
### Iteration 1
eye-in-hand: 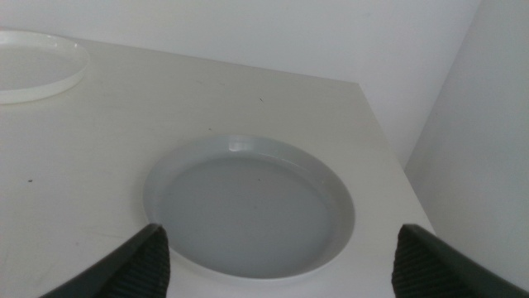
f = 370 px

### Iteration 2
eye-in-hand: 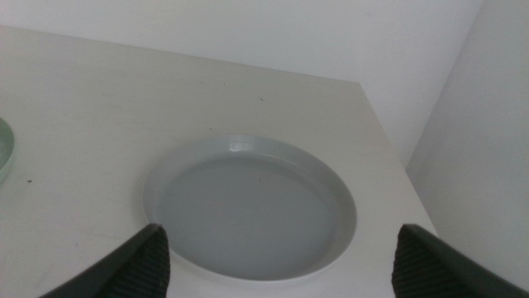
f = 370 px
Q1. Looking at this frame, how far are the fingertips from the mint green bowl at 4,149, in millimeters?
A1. 343

